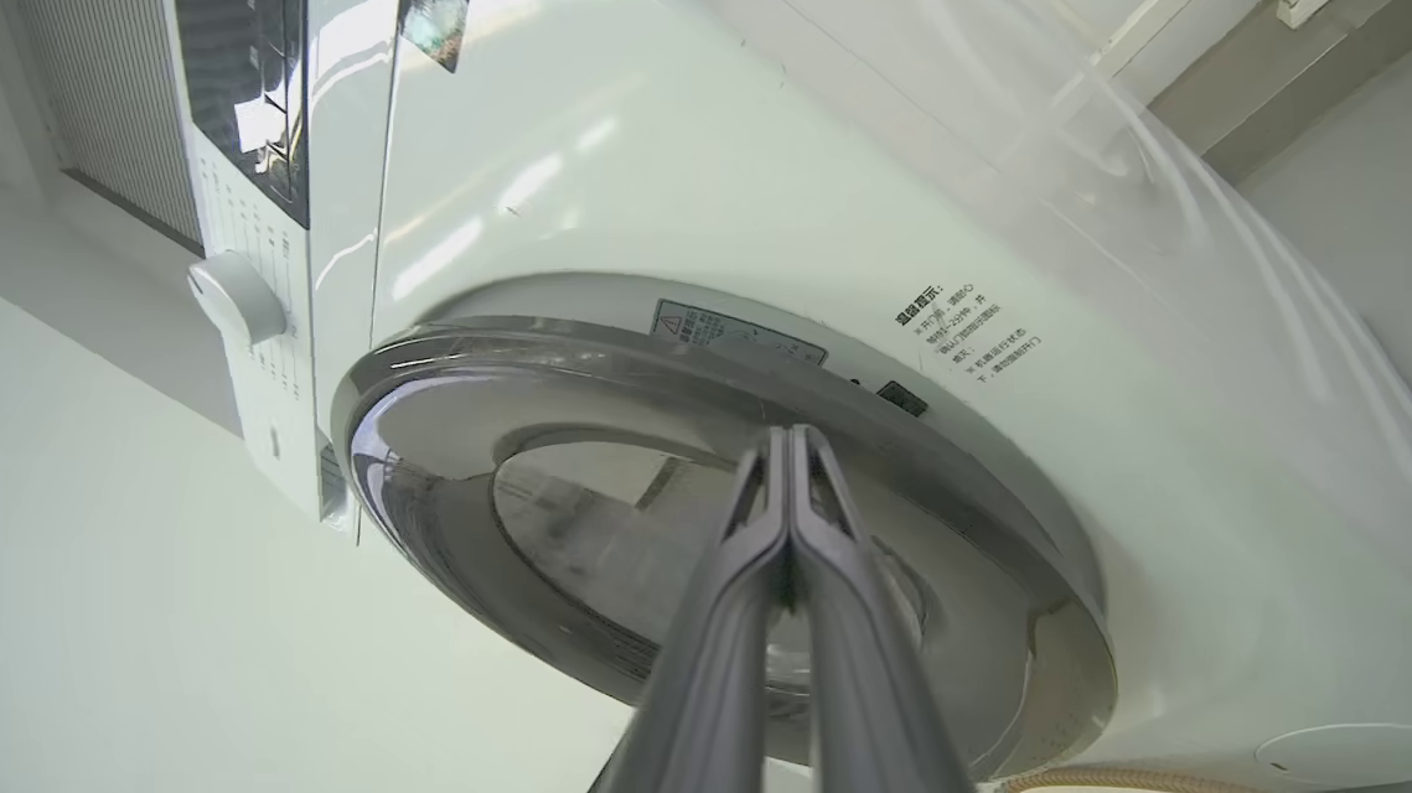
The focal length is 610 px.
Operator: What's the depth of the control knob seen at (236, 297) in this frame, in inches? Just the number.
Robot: 12.0
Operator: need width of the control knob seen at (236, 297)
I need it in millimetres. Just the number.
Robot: 36
